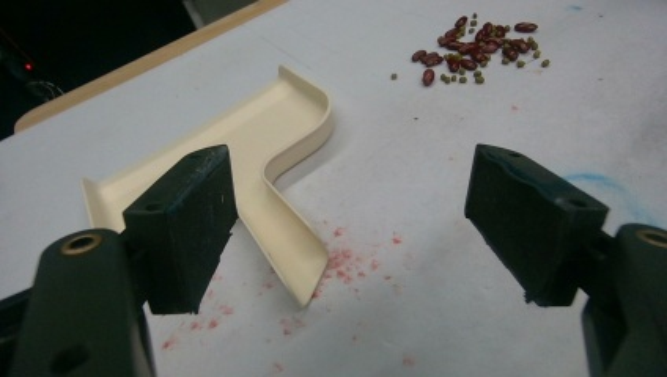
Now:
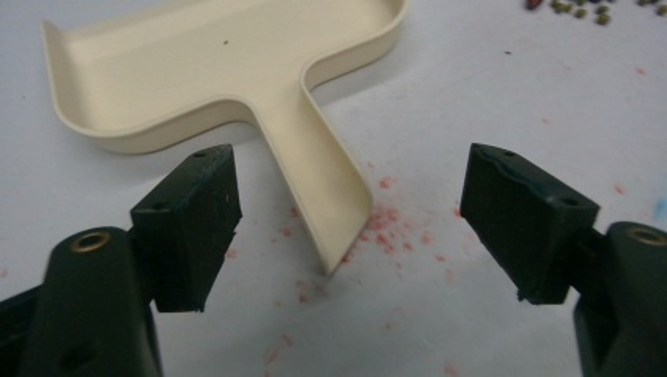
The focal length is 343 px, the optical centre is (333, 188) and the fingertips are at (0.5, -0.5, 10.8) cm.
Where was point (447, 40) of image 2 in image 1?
[370, 120]
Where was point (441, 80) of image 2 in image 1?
[369, 149]
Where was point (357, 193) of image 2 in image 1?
[317, 244]
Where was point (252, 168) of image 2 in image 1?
[236, 244]
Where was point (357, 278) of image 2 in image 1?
[326, 307]
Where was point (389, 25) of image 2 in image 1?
[321, 121]
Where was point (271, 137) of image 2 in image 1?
[246, 219]
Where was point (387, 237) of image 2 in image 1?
[345, 271]
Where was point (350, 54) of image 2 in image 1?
[296, 148]
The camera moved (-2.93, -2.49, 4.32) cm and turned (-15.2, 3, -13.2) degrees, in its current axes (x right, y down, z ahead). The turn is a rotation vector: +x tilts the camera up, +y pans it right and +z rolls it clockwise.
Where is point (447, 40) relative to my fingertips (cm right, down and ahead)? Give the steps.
Match in image 1: (370, 120)
Lens distortion: small
Without the rotation = (370, 120) rotated by (15.2, -3, 13.2) degrees = (381, 29)
Parallax in x = 381 − 447 = -66 px
Pixels from centre = 381 − 333 = 48 px
Depth = (focal length × move right − pixels from centre × move ahead) ÷ parallax = (343 × (-2.93) − 48 × 4.32) ÷ (-66) = (-1004.99 − 207.36) ÷ (-66) = -1212.35 ÷ (-66) = 18.4 cm
Right of the camera = (x − centre x) × depth ÷ focal length = (447 − 333) × 18.4 ÷ 343 = 6.1 cm
Down from the camera = (y − centre y) × depth ÷ focal length = (40 − 188) × 18.4 ÷ 343 = -7.9 cm
From the fingertips = (right, down, depth) − fingertips = (6.1, -7.9, 18.4) − (0.5, -0.5, 10.8) = (5.6, -7.4, 7.6) cm
Between the fingers? no
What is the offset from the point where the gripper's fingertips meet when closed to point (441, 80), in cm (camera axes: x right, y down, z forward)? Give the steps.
Match in image 1: (369, 149)
Lens distortion: small
Without the rotation = (369, 149) rotated by (15.2, -3, 13.2) degrees = (372, 61)
Parallax in x = 372 − 441 = -69 px
Pixels from centre = 372 − 333 = 39 px
Depth = (focal length × move right − pixels from centre × move ahead) ÷ parallax = (343 × (-2.93) − 39 × 4.32) ÷ (-69) = (-1004.99 − 168.48) ÷ (-69) = -1173.47 ÷ (-69) = 17.0 cm
Right of the camera = (x − centre x) × depth ÷ focal length = (441 − 333) × 17.0 ÷ 343 = 5.4 cm
Down from the camera = (y − centre y) × depth ÷ focal length = (80 − 188) × 17.0 ÷ 343 = -5.4 cm
From the fingertips = (right, down, depth) − fingertips = (5.4, -5.4, 17.0) − (0.5, -0.5, 10.8) = (4.9, -4.9, 6.2) cm
Between the fingers? no
